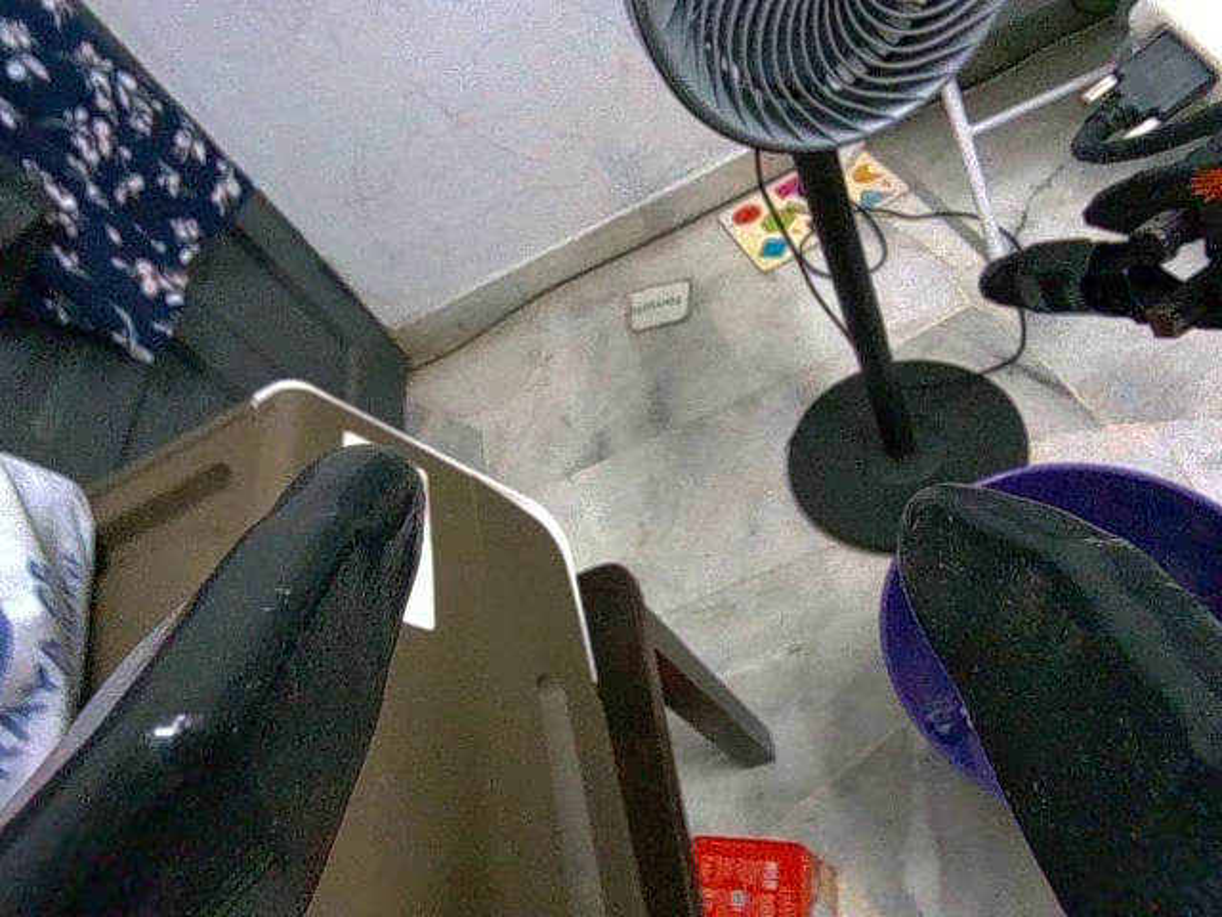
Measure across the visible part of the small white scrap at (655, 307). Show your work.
Real span ≈ 10.7 cm
Endpoints: (628, 313), (688, 300)
Span in pixels = √((688 − 628)² + (313 − 300)²) = 61 px
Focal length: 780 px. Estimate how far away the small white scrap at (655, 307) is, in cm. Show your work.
Distance = focal length × real span ÷ span in pixels = 780 × 10.7 ÷ 61 = 136.8 cm
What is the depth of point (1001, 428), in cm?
94.2
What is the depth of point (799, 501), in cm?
101.2
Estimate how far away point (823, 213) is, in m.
0.71
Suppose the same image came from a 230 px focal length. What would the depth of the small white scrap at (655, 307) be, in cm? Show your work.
Distance = focal length × real span ÷ span in pixels = 230 × 10.7 ÷ 61 = 40.3 cm
